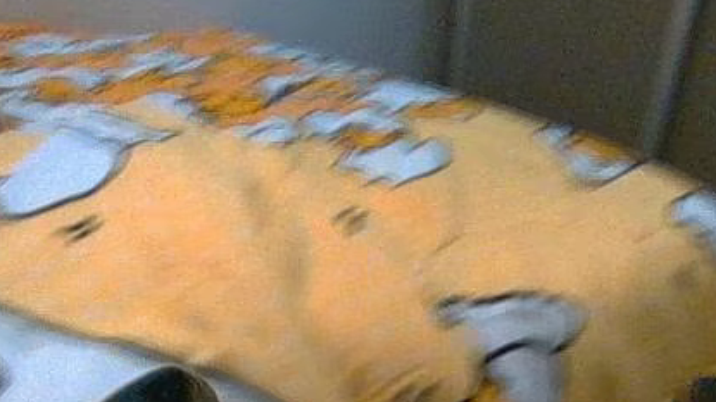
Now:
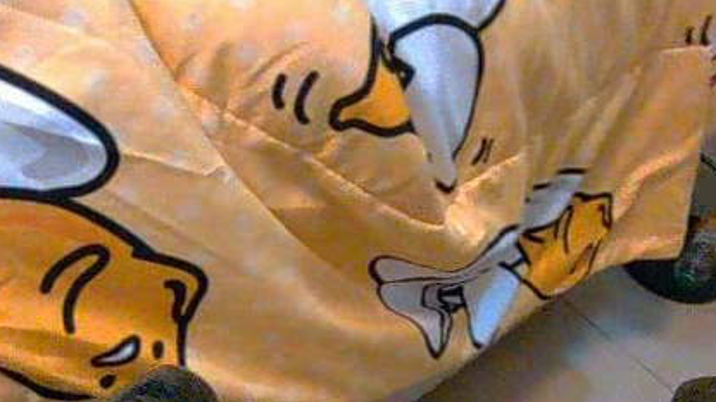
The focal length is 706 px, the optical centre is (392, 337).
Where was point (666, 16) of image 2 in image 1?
[712, 339]
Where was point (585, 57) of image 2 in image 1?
[646, 372]
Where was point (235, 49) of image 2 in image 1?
[372, 367]
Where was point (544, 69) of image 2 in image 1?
[613, 382]
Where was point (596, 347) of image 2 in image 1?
out of view
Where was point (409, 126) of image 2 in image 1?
out of view
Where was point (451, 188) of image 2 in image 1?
out of view
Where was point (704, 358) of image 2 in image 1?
out of view
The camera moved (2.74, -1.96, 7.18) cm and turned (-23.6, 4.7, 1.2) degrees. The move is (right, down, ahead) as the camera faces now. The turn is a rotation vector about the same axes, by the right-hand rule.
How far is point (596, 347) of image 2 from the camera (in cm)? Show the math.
Same point in image 1: out of view, so can't triangulate
Depth: about 98.3 cm
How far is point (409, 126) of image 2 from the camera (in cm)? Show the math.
Same point in image 1: out of view, so can't triangulate
Depth: about 38.4 cm
